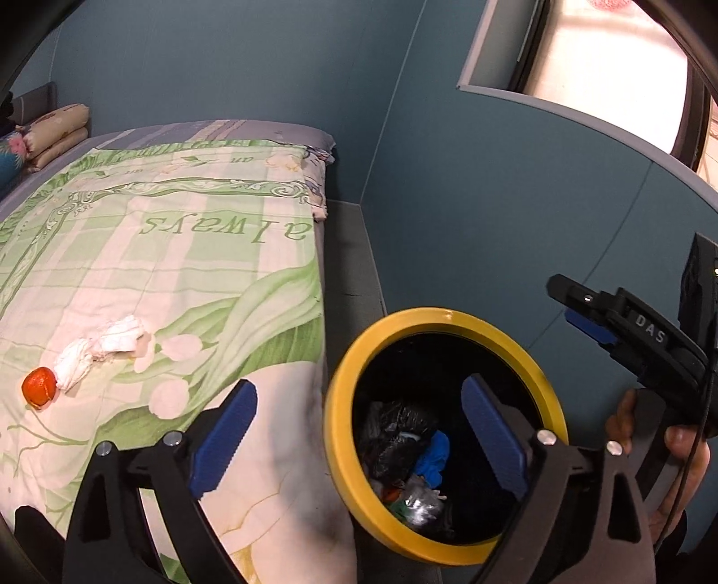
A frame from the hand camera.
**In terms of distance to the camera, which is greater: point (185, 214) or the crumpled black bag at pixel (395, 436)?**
Point (185, 214).

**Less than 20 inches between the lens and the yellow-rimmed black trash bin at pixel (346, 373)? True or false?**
True.

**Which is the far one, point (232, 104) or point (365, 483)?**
Point (232, 104).

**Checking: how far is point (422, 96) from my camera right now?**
~35.5 inches.

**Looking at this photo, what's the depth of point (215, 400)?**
~9.4 inches.

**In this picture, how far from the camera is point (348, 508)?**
~6.2 inches.

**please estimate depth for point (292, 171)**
~26.2 inches.

